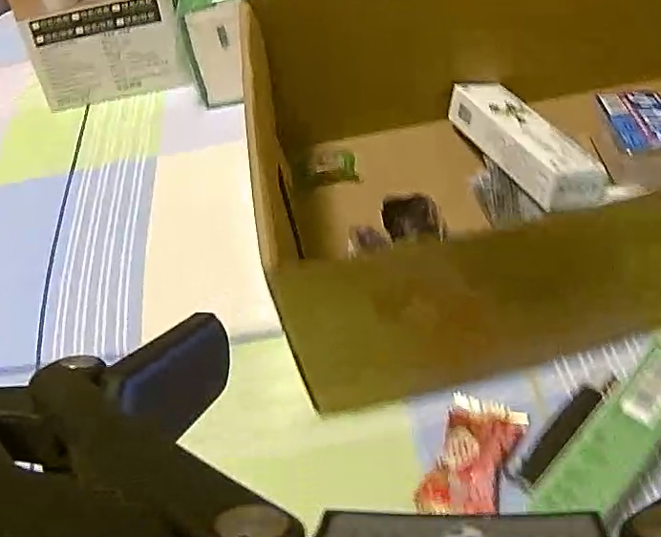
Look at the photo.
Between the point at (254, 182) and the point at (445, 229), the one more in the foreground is the point at (254, 182).
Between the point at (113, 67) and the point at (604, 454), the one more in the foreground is the point at (604, 454).
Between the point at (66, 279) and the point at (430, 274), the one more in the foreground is the point at (430, 274).
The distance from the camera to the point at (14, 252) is 480 mm.
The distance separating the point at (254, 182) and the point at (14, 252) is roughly 259 mm.
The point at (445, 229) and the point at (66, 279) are 254 mm apart.
